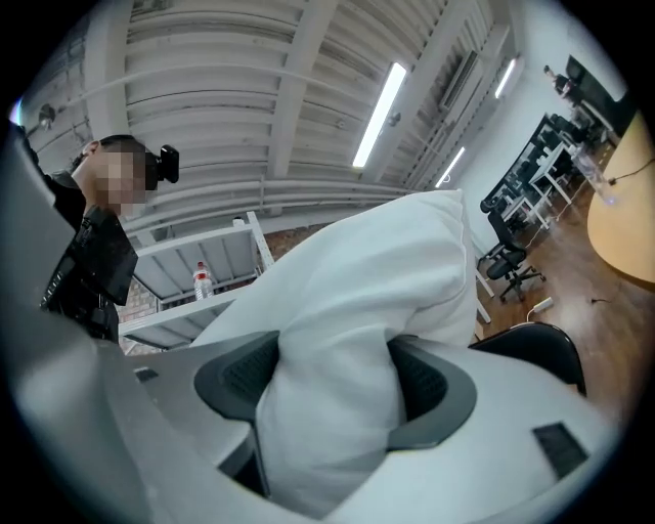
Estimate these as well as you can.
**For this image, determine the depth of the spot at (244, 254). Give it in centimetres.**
Maybe 111.0 centimetres.

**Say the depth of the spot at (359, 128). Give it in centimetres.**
The camera is 181.8 centimetres from the spot at (359, 128).

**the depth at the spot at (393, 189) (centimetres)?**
Estimated at 273.0 centimetres.

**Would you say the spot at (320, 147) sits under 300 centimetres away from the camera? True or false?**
true

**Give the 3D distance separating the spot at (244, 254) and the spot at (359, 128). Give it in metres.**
They're about 2.268 metres apart.

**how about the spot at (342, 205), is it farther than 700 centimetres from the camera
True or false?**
false

